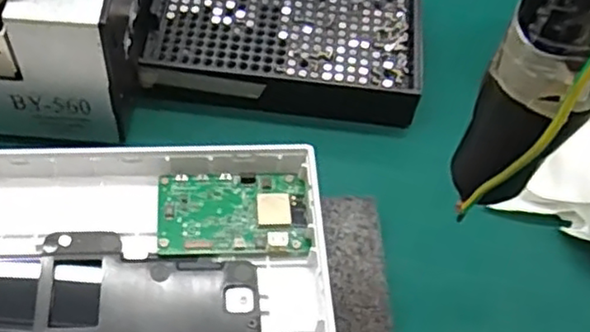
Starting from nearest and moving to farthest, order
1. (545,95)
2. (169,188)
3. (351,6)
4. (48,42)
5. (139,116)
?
(545,95) < (48,42) < (169,188) < (139,116) < (351,6)

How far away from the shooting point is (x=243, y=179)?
292 mm

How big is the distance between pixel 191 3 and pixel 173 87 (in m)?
0.055

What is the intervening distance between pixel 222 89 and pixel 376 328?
0.140m

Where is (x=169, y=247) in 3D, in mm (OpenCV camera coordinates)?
(-52, 34, 270)

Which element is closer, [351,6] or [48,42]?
[48,42]

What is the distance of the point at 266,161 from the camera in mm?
296

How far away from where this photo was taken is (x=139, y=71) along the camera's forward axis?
32.4 centimetres

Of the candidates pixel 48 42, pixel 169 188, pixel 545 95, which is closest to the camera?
pixel 545 95

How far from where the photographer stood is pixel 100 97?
286mm

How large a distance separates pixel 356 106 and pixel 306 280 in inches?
4.14

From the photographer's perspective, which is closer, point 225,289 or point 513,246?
point 225,289

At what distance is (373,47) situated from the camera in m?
0.354

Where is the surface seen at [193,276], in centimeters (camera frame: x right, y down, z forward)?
(-4.1, 4.4, 26.2)

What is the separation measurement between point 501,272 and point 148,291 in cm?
15.7

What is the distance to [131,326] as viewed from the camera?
0.806ft

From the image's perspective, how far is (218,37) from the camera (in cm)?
34.8

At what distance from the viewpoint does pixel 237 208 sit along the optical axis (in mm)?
284

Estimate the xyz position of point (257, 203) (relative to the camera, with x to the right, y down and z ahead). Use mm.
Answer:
(-17, 16, 285)

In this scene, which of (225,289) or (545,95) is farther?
(225,289)

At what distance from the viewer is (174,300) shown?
0.832 ft

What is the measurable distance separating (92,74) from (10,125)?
2.26 inches
